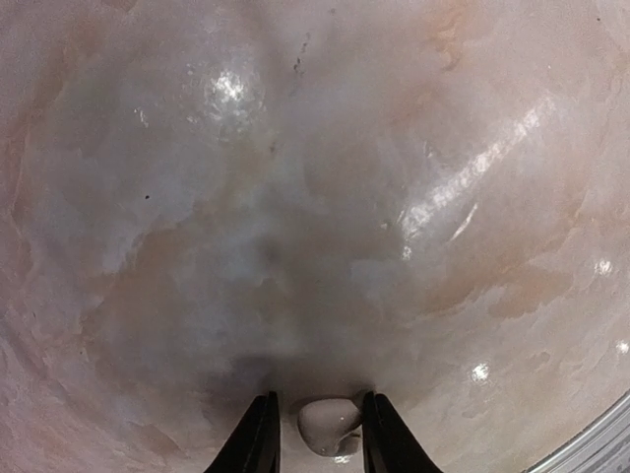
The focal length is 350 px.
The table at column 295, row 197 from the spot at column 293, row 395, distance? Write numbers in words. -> six centimetres
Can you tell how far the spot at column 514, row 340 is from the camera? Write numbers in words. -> nine centimetres
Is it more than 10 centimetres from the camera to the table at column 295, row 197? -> no
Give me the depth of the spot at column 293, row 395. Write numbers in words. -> nine centimetres
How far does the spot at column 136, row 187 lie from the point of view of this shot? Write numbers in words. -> seven centimetres
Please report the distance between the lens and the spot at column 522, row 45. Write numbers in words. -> six centimetres
